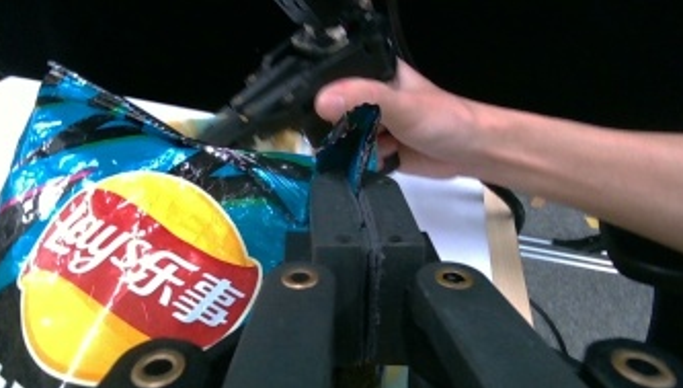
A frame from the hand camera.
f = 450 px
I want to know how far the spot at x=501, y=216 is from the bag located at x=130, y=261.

347 mm

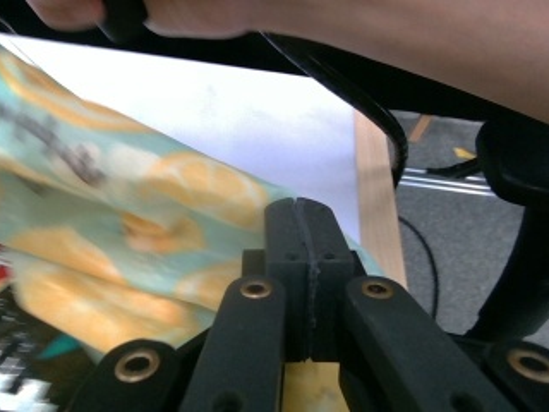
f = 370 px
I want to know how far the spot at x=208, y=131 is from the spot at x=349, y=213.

113 mm

